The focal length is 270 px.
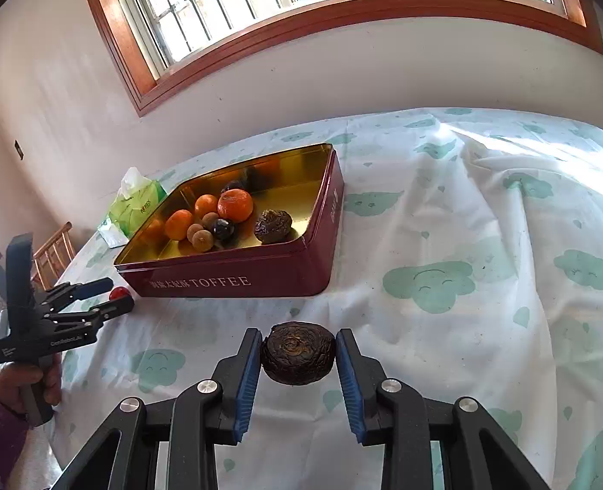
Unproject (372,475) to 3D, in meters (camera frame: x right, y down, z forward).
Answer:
(0.036, 0.111, 0.089)

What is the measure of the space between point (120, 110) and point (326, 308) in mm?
1134

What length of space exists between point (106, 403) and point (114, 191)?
1.377 metres

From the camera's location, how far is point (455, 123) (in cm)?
36.9

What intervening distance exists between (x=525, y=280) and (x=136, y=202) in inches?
21.29

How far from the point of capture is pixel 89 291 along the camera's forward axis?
24.9 cm

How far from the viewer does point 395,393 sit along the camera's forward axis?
0.066 m

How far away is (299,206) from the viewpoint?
29.4 centimetres

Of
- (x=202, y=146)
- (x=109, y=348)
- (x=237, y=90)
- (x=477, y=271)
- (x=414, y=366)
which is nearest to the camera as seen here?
(x=414, y=366)

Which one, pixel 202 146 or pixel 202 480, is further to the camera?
pixel 202 146

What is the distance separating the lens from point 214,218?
0.992ft

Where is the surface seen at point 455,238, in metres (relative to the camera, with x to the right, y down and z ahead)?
(0.124, -0.008, 0.187)

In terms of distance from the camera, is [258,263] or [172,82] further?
[172,82]

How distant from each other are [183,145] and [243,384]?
3.170 ft

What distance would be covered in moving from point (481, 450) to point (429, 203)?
22.3 centimetres

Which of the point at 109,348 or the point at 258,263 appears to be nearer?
the point at 258,263

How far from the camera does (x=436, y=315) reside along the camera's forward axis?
147 millimetres

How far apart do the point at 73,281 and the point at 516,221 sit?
2.305 ft

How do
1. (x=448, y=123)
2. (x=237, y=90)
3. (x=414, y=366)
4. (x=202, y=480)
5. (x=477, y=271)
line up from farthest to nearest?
1. (x=237, y=90)
2. (x=448, y=123)
3. (x=477, y=271)
4. (x=414, y=366)
5. (x=202, y=480)

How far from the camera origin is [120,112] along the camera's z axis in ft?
2.613

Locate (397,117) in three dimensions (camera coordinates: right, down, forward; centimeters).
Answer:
(18.6, -25.2, 45.0)

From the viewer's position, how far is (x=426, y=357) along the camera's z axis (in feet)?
0.422

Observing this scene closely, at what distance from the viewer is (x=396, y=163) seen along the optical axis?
0.311 meters
